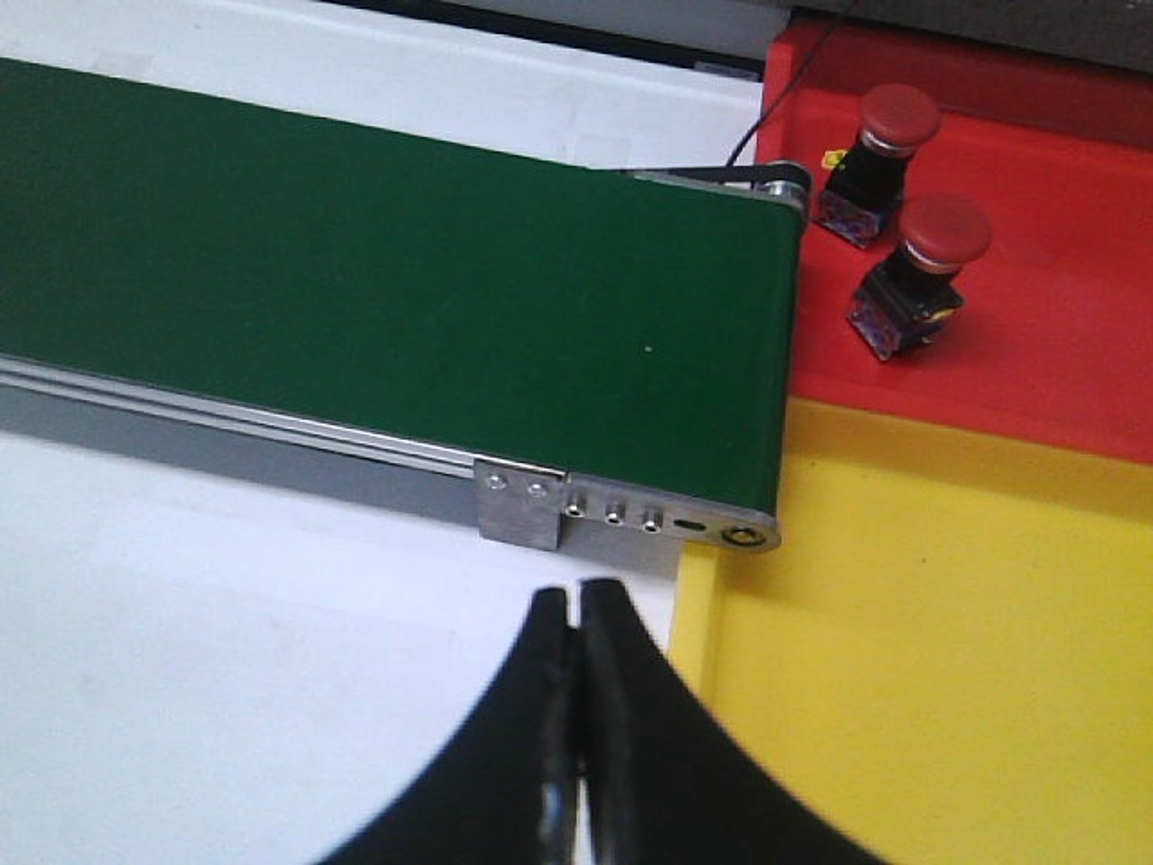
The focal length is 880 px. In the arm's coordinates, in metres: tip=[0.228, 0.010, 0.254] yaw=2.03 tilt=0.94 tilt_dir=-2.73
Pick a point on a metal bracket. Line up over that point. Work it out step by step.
Metal bracket: pixel (523, 505)
Going straight down, the gripper lands: below the picture
Gap right in the picture ≈ -0.012 m
Gap up in the picture ≈ 0.120 m
Picture right, in the arm's axes = (cos(yaw), sin(yaw)) = (cos(2.03), sin(2.03)) = (-0.443, 0.896)
Picture up, in the arm's axes = (-sin(yaw), cos(yaw)) = (-0.896, -0.443)
Move = gap right · picture right + gap up · picture up = -0.012 · (-0.443, 0.896) + 0.120 · (-0.896, -0.443) = (-0.102, -0.064) m
Target = tip + move = (0.228, 0.010) + (-0.102, -0.064) = (0.126, -0.054) m
Distance to move = √((-0.102)² + (-0.064)²) = 0.120 m
Already lined up (within 0.02 m)? 0.120 ≥ 0.02, so no
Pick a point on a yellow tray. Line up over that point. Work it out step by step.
Yellow tray: pixel (937, 649)
Going straight down, the gripper lands: below the picture
Gap right in the picture ≈ 0.157 m
Gap up in the picture ≈ 0.080 m
Picture right, in the arm's axes = (cos(yaw), sin(yaw)) = (cos(2.03), sin(2.03)) = (-0.443, 0.896)
Picture up, in the arm's axes = (-sin(yaw), cos(yaw)) = (-0.896, -0.443)
Move = gap right · picture right + gap up · picture up = 0.157 · (-0.443, 0.896) + 0.080 · (-0.896, -0.443) = (-0.141, 0.105) m
Target = tip + move = (0.228, 0.010) + (-0.141, 0.105) = (0.087, 0.115) m
Distance to move = √((-0.141)² + 0.105²) = 0.176 m
Already lined up (within 0.02 m)? 0.176 ≥ 0.02, so no
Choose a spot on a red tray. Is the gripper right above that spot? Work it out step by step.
Red tray: pixel (1063, 345)
Going straight down, the gripper lands: below the picture
Gap right in the picture ≈ 0.253 m
Gap up in the picture ≈ 0.233 m
Picture right, in the arm's axes = (cos(yaw), sin(yaw)) = (cos(2.03), sin(2.03)) = (-0.443, 0.896)
Picture up, in the arm's axes = (-sin(yaw), cos(yaw)) = (-0.896, -0.443)
Move = gap right · picture right + gap up · picture up = 0.253 · (-0.443, 0.896) + 0.233 · (-0.896, -0.443) = (-0.321, 0.123) m
Target = tip + move = (0.228, 0.010) + (-0.321, 0.123) = (-0.093, 0.133) m
Distance to move = √((-0.321)² + 0.123²) = 0.344 m
Lined up (within 0.02 m)? 0.344 ≥ 0.02, so no
